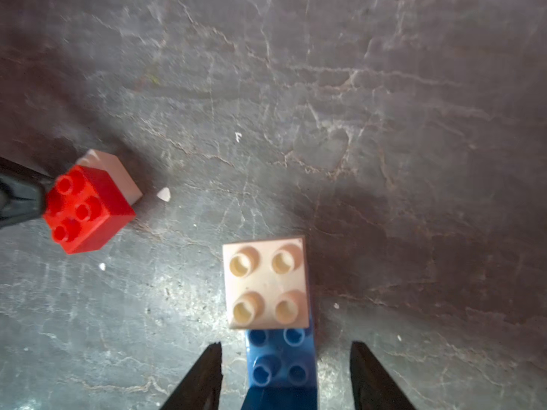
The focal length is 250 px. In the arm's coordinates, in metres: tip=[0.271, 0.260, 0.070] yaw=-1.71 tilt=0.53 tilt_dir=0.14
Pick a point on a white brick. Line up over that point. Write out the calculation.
White brick: pixel (265, 282)
Spot straight below the gripper: (289, 344)
Error right in the image ≈ -0.007 m
Error up in the image ≈ 0.027 m
Image right, in the arm's axes = (cos(yaw), sin(yaw)) = (cos(-1.71), sin(-1.71)) = (-0.139, -0.990)
Image up, in the arm's axes = (-sin(yaw), cos(yaw)) = (0.990, -0.139)
Move = error right × image right + error up × image up = -0.007 × (-0.139, -0.990) + 0.027 × (0.990, -0.139) = (0.028, 0.003) m
Goal = tip + move = (0.271, 0.260) + (0.028, 0.003) = (0.299, 0.263) m
Distance to move = √(0.028² + 0.003²) = 0.028 m
Lined up already (within 0.02 m)? 0.028 ≥ 0.02, so no
